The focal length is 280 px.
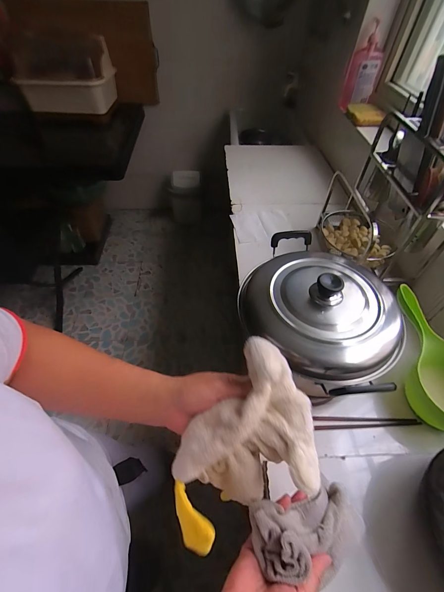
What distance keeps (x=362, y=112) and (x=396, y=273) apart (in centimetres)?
65.6

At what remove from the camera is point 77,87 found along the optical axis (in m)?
1.326

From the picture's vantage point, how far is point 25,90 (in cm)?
130.4

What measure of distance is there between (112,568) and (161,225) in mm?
2069

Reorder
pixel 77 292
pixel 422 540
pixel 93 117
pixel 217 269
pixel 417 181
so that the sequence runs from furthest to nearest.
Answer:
pixel 217 269 > pixel 77 292 > pixel 93 117 > pixel 417 181 > pixel 422 540

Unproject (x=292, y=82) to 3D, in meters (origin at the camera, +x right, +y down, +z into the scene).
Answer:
(0.344, -1.042, 1.355)

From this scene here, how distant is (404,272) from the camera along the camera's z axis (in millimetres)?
686

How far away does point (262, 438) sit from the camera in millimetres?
280

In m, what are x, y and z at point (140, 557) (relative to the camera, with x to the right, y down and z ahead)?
(-0.273, 0.881, 0.937)

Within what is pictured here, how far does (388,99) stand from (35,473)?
142.5 cm

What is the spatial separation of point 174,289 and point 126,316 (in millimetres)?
384

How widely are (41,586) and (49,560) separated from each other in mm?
12

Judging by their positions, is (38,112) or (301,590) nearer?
(301,590)

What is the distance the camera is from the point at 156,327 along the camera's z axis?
1615 millimetres

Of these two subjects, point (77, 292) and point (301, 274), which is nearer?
point (301, 274)

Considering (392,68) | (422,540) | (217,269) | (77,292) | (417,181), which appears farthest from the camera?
(217,269)

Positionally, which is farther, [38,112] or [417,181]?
[38,112]

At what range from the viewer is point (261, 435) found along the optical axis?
28.0 cm

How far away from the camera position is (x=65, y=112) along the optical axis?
4.609 feet

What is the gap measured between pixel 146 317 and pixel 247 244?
90.1cm

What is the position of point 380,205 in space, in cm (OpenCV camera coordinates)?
(44.5, -25.5, 77.8)

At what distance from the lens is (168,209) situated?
208.8cm

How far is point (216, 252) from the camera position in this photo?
78.98 inches
